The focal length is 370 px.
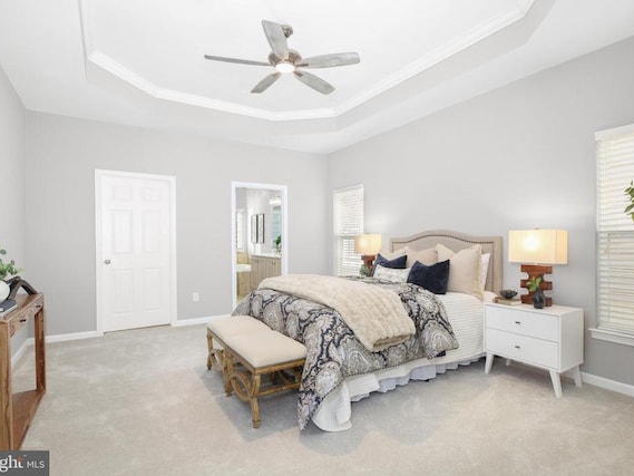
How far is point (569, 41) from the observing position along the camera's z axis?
2807mm

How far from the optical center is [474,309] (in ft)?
11.0

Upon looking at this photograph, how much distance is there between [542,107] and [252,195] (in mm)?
6533

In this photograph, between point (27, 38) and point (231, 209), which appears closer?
point (27, 38)

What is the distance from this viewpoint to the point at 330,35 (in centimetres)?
325

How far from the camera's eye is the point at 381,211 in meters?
5.23

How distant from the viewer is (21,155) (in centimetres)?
417

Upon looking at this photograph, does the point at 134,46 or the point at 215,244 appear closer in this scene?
the point at 134,46

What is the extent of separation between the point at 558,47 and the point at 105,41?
3863mm

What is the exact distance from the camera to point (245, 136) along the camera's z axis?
5.39 meters

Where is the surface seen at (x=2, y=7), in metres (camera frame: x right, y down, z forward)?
(-2.10, -1.54, 2.54)

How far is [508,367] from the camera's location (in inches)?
133

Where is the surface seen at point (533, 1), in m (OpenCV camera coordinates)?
(1.59, -1.74, 2.66)

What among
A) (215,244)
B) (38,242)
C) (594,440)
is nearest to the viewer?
(594,440)

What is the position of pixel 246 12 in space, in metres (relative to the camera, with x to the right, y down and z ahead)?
(-0.55, -1.77, 2.92)

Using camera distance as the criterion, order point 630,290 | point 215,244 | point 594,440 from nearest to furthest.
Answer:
point 594,440
point 630,290
point 215,244

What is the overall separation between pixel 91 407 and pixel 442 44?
4131 mm

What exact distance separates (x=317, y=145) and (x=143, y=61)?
2758 millimetres

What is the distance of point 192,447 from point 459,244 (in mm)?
3169

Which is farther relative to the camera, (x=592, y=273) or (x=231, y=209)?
(x=231, y=209)

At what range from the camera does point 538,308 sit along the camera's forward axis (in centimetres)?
292

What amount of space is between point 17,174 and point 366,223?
4211 mm

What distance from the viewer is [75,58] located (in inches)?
127
